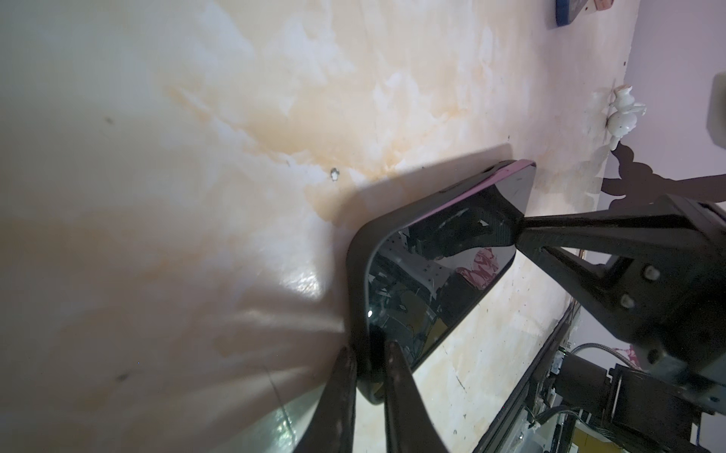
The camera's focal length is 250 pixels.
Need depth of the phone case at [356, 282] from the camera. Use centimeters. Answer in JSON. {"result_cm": 8.4}
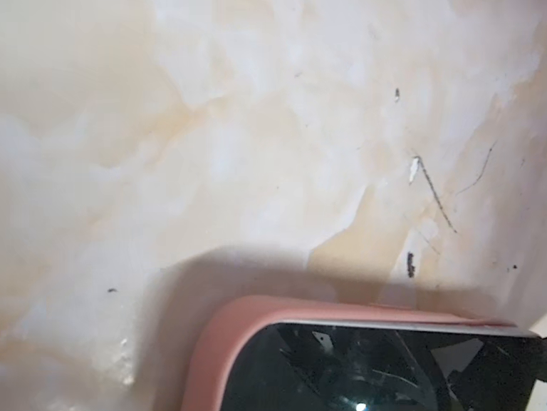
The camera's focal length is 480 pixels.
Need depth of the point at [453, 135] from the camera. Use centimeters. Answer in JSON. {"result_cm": 15.9}
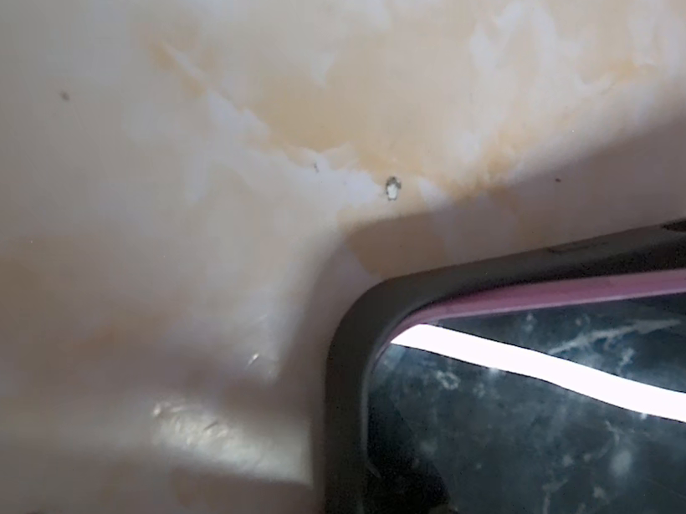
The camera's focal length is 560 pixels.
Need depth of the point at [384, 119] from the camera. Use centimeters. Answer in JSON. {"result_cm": 9.0}
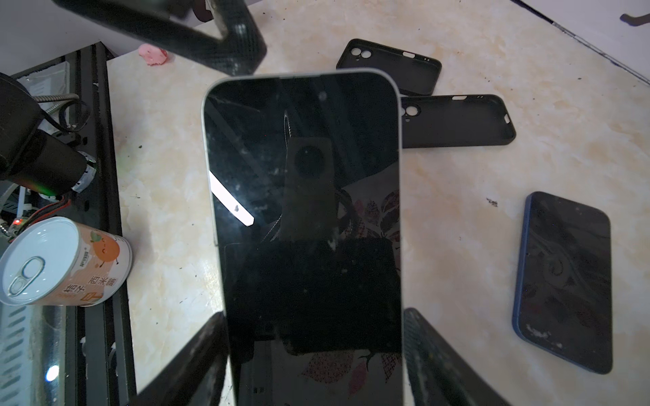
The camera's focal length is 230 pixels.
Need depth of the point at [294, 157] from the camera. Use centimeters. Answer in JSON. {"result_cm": 8.4}
